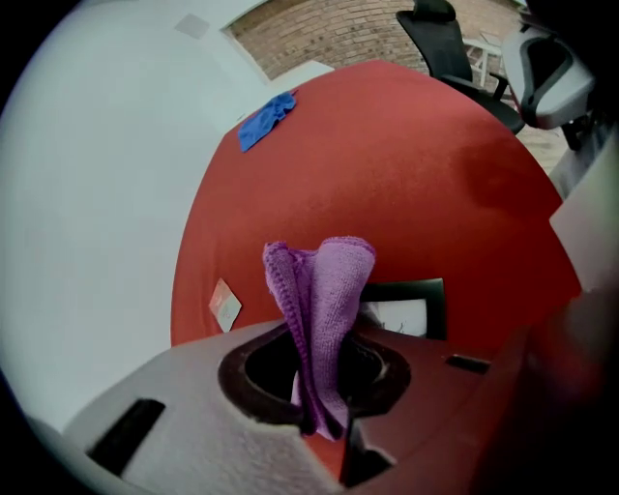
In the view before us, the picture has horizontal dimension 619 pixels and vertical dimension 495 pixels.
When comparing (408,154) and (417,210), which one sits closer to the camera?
(417,210)

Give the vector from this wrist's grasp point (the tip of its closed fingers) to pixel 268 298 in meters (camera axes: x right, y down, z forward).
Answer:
(-0.060, 0.011, 0.061)

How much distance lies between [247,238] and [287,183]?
0.110 metres

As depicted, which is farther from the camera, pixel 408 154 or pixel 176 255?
pixel 176 255

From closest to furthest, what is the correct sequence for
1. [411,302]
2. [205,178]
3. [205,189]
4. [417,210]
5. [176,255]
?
1. [411,302]
2. [417,210]
3. [176,255]
4. [205,189]
5. [205,178]

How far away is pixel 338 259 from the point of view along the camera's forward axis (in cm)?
8.9

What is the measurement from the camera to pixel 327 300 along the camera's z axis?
0.264 ft

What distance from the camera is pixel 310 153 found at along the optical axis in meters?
0.225

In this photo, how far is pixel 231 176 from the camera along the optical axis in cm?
33.5

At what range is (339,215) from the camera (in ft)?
0.539

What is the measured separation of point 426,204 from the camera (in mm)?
124

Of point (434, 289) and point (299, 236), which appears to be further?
point (299, 236)

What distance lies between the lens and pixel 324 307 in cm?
7.9

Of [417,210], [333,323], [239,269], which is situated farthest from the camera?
[239,269]

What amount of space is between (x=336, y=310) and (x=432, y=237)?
0.116 metres

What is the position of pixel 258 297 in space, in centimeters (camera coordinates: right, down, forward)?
(-6.7, 6.7, 17.7)

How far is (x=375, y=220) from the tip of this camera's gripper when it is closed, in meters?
0.105

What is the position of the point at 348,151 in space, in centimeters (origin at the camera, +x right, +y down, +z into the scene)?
(5.6, -14.1, 19.1)

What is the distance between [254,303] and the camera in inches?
6.98

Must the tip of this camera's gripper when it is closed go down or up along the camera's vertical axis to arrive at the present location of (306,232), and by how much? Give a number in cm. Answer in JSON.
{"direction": "up", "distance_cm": 7.0}

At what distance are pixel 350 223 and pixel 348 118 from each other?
230mm

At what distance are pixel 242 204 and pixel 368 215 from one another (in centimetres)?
23.0

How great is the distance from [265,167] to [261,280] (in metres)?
0.227

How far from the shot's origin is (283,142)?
27.9cm

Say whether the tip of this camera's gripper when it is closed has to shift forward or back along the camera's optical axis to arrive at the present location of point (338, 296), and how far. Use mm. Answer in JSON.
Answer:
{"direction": "back", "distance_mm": 31}

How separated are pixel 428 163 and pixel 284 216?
199 mm

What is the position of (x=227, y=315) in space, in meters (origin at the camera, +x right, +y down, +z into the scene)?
(-0.126, 0.106, 0.192)
